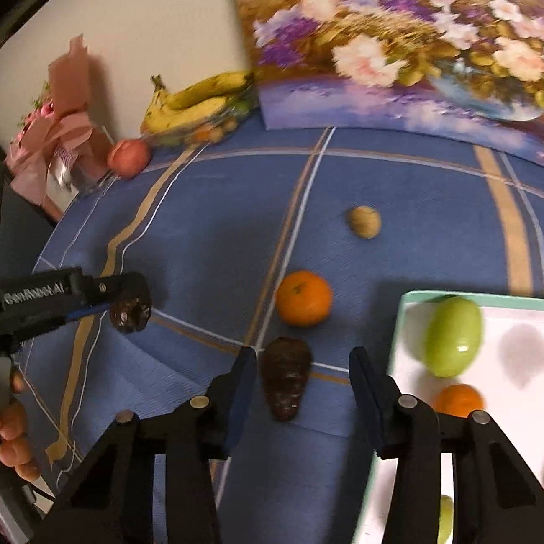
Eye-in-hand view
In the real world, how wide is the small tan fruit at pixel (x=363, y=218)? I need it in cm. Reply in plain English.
Edge to edge, the small tan fruit at pixel (x=363, y=218) spans 2.6 centimeters.

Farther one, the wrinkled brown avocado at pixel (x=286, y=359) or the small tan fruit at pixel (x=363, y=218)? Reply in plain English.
As for the wrinkled brown avocado at pixel (x=286, y=359) and the small tan fruit at pixel (x=363, y=218), the farther away is the small tan fruit.

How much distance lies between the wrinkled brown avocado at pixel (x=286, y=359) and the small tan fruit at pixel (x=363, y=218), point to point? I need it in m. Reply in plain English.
Measured point to point, the wrinkled brown avocado at pixel (x=286, y=359) and the small tan fruit at pixel (x=363, y=218) are 0.120 meters apart.

